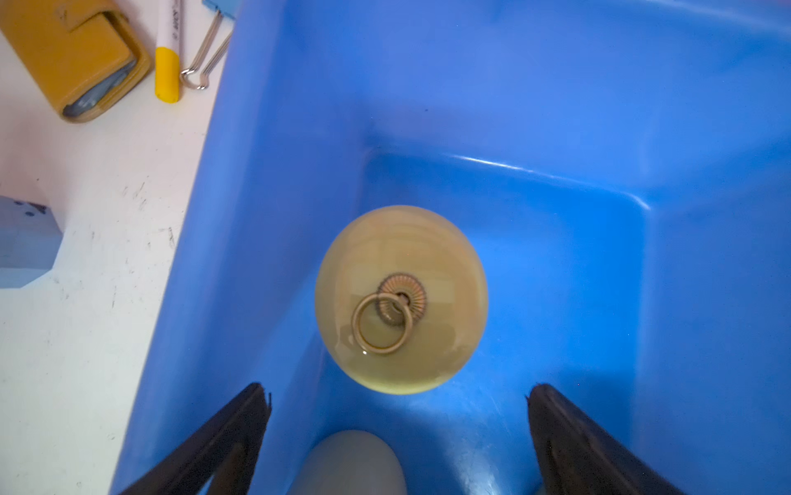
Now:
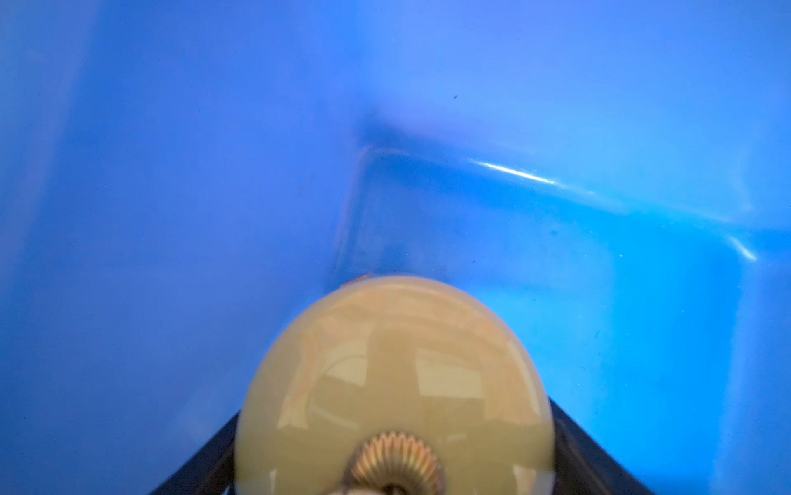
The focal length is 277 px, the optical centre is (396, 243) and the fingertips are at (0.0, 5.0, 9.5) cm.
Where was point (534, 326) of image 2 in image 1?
[504, 260]
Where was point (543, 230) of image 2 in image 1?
[499, 198]
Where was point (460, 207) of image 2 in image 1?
[437, 185]
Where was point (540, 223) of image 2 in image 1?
[497, 193]
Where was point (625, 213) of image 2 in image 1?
[558, 184]
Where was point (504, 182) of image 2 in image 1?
[468, 166]
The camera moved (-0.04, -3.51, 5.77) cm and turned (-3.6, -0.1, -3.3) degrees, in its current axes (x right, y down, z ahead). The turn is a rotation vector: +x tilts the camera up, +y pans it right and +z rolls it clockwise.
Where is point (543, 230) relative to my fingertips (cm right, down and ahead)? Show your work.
In image 1: (499, 198)
Lens distortion: small, but non-square pixels can throw off triangulation
Depth ~ 16.0 cm
Right of the camera = (x - centre x) * depth / focal length = (543 - 396) * 16.0 / 277 = 8.5 cm
Down from the camera = (y - centre y) * depth / focal length = (230 - 243) * 16.0 / 277 = -0.8 cm
From the fingertips = (right, down, depth) - fingertips = (8.5, -0.8, 16.0) - (0.0, 5.0, 9.5) = (8.5, -5.8, 6.5) cm
Between the fingers? no
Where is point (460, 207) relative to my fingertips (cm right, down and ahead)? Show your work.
In image 1: (437, 185)
Lens distortion: small, but non-square pixels can throw off triangulation
Depth ~ 15.9 cm
Right of the camera ~ 3.7 cm
Down from the camera ~ -1.9 cm
From the fingertips = (right, down, depth) - fingertips = (3.7, -1.9, 15.9) - (0.0, 5.0, 9.5) = (3.7, -6.9, 6.4) cm
Between the fingers? no
